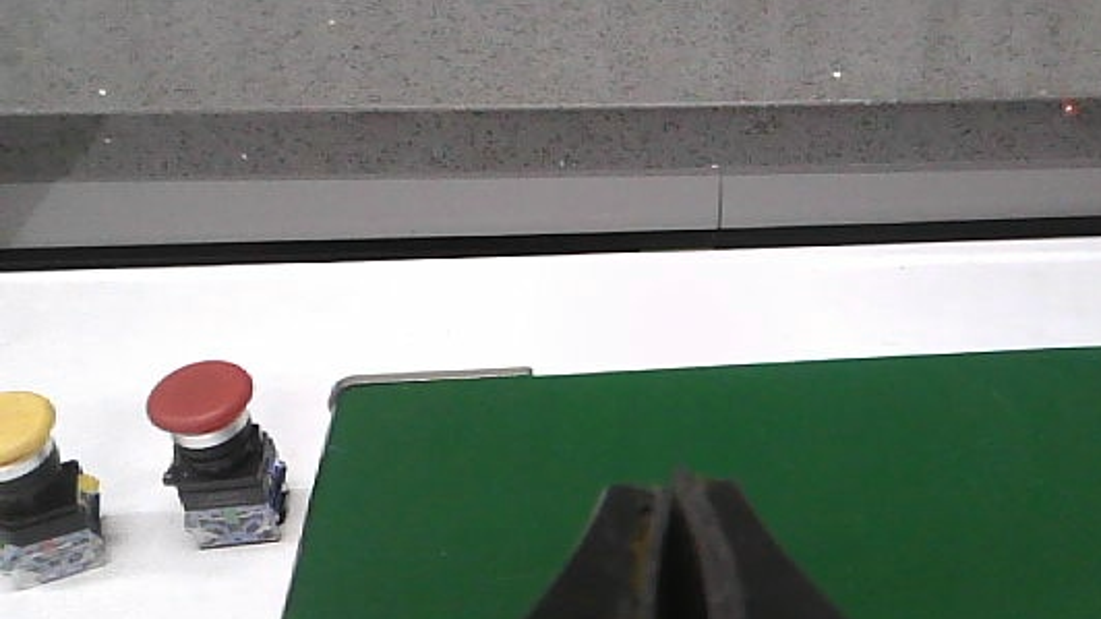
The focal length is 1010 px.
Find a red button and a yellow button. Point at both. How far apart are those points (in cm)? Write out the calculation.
Red button: pixel (199, 398), depth ≈ 39.2 cm
Yellow button: pixel (25, 413), depth ≈ 38.5 cm
Offset in the image plane ≈ 6.2 cm
Depth offset = 39.2 - 38.5 = 0.7 cm
Distance = √(offset in the image plane² + depth offset²) = √(6.2² + 0.7²) = 6.2 cm
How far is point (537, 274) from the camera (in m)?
0.58
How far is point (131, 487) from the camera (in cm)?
45.5
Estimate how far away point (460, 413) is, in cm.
39.1
